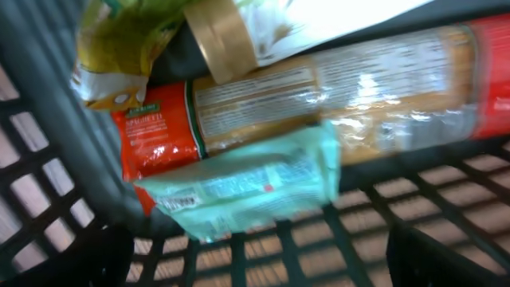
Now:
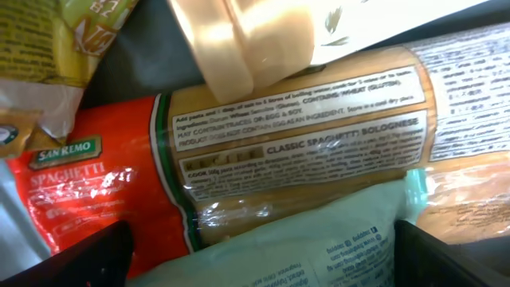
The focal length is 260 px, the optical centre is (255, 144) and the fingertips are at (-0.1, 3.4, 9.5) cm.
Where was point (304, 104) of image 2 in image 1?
[257, 83]
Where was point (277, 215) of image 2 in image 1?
[246, 142]
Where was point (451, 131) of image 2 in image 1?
[327, 95]
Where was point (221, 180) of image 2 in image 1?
[218, 121]
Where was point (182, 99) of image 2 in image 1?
[198, 83]
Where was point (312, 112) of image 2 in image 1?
[260, 87]
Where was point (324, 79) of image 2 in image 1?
[267, 72]
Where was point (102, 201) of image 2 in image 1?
[159, 134]
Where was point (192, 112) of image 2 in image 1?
[204, 88]
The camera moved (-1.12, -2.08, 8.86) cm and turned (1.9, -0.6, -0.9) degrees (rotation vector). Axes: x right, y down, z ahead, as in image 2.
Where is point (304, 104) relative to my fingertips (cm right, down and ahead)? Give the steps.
In image 1: (257, 83)
Lens distortion: small
Corrected for the turn = (257, 83) rotated by (-1.9, 0.6, 0.9) degrees = (261, 92)
Disparity in x = 261 - 304 = -43 px
Pixels from centre = 261 - 255 = 6 px
Depth = (focal length * move right - pixels from centre * move ahead) / disparity = (260 * (-1.12) - 6 * 8.86) / (-43) = (-291.2 - 53.16) / (-43) = -344.36 / (-43) = 8.0 cm
Right of the camera = (x - centre x) * depth / focal length = (304 - 255) * 8.0 / 260 = 1.5 cm
Down from the camera = (y - centre y) * depth / focal length = (104 - 144) * 8.0 / 260 = -1.2 cm
From the fingertips = (right, down, depth) - fingertips = (1.5, -1.2, 8.0) - (-0.1, 3.4, 9.5) = (1.6, -4.6, -1.5) cm
Between the fingers? no
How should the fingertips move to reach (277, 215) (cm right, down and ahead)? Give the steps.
In image 1: (246, 142)
Lens distortion: small
Corrected for the turn = (246, 142) rotated by (-1.9, 0.6, 0.9) degrees = (249, 151)
Disparity in y = 151 - 215 = -64 px
Pixels from centre = 151 - 144 = 7 px
Depth = (focal length * move down - pixels from centre * move ahead) / disparity = (260 * (-2.08) - 7 * 8.86) / (-64) = (-540.8 - 62.02) / (-64) = -602.82 / (-64) = 9.4 cm
Right of the camera = (x - centre x) * depth / focal length = (277 - 255) * 9.4 / 260 = 0.8 cm
Down from the camera = (y - centre y) * depth / focal length = (215 - 144) * 9.4 / 260 = 2.6 cm
From the fingertips = (right, down, depth) - fingertips = (0.8, 2.6, 9.4) - (-0.1, 3.4, 9.5) = (0.9, -0.8, -0.1) cm
Between the fingers? yes
